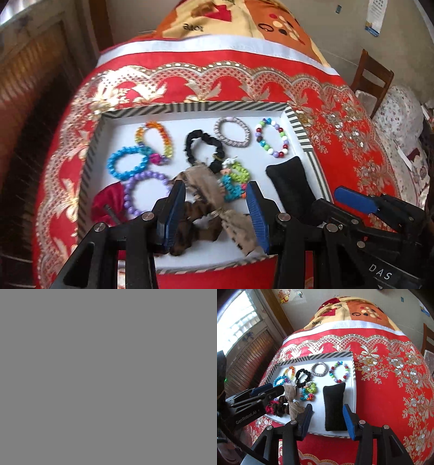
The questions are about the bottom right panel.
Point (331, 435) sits 14 cm from the camera.
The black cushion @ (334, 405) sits 17 cm from the camera.
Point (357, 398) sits 19 cm from the camera.
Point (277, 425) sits 21 cm from the camera.
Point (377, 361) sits 23 cm from the camera.
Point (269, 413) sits 23 cm from the camera.
